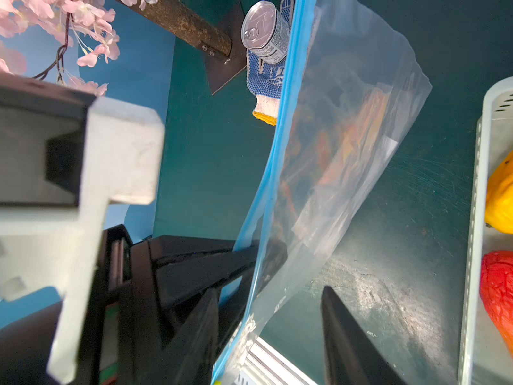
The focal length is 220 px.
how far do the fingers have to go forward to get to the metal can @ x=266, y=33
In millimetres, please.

362

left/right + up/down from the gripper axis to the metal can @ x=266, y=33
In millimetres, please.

left: 1, up: 131

